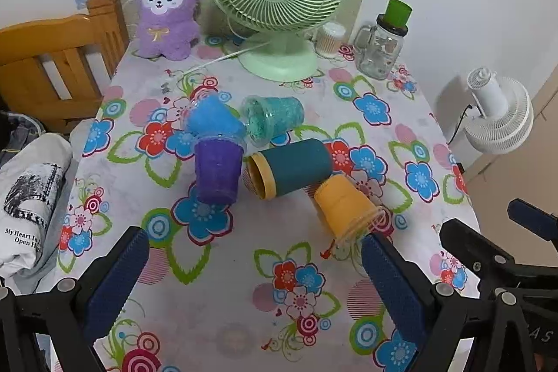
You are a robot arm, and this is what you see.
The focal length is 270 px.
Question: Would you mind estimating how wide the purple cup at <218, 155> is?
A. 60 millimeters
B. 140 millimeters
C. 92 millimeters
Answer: A

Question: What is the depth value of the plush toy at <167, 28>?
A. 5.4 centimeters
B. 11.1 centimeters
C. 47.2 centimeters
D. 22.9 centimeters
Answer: C

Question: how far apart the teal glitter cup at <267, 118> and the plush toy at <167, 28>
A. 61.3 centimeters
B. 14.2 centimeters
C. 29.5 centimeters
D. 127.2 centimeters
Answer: C

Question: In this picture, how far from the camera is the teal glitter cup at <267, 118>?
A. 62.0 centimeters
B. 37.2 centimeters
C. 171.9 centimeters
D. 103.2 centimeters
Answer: B

